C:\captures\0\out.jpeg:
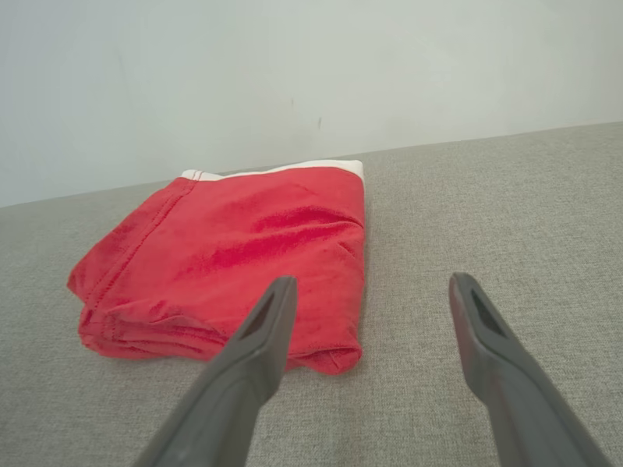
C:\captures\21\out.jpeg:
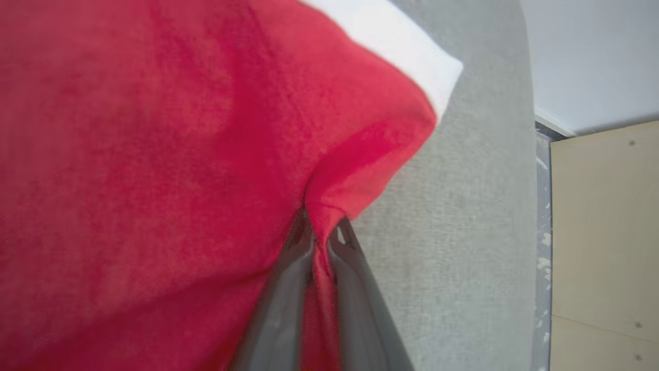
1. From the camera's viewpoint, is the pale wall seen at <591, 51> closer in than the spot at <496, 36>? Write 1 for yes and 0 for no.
0
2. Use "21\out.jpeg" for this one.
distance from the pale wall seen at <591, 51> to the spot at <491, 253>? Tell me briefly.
~23.6 in
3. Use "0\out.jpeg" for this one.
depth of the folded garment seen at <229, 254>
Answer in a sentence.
Its depth is about 9.2 in.
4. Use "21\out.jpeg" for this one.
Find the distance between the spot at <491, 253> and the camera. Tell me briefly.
Approximately 7.2 in.
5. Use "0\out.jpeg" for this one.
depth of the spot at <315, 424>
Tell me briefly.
Approximately 6.8 in.
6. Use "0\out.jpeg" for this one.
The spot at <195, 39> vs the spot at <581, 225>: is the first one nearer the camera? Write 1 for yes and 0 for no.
0
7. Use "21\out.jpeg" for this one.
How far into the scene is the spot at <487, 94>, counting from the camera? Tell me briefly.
Depth: 7.5 in.
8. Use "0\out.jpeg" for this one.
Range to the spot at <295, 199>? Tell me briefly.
Maybe 10.1 in.
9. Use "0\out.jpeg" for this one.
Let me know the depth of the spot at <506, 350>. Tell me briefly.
Close to 2.8 in.
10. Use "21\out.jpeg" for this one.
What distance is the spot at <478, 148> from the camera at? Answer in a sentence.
The spot at <478, 148> sits about 7.1 in away.
